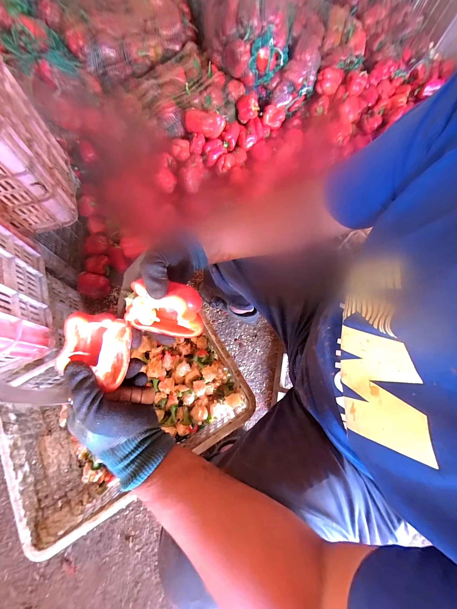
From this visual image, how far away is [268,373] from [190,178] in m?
0.848

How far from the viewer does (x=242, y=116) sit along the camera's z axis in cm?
100.4

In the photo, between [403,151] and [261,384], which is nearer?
[403,151]

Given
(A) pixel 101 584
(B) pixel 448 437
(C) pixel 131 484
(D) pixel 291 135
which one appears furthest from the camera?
(D) pixel 291 135

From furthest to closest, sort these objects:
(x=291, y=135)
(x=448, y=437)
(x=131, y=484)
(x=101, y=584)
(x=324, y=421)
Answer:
(x=291, y=135) → (x=101, y=584) → (x=324, y=421) → (x=131, y=484) → (x=448, y=437)

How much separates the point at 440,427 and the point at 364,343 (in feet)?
0.266

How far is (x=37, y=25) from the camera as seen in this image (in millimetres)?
732

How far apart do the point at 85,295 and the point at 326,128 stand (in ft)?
4.445

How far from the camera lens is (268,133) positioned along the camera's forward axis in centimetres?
102.7

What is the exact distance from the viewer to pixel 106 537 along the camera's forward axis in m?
0.626

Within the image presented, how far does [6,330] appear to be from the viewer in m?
0.421

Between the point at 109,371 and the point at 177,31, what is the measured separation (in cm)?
137.9

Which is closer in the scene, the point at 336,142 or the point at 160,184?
the point at 160,184

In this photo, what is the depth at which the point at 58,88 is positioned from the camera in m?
0.764

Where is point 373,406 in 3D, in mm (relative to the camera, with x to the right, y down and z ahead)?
(129, 90, 192)

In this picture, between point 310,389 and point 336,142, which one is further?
point 336,142

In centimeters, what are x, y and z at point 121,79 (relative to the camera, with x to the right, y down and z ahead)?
(-45.4, -95.2, 91.5)

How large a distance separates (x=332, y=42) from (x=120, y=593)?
230.3cm

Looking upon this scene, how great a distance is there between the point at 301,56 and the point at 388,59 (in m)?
0.644

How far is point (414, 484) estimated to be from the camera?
0.150 m

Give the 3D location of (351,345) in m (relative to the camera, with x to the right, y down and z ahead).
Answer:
(0.130, 0.043, 0.230)

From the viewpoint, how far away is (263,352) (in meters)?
0.812

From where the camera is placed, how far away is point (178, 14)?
2.886 feet
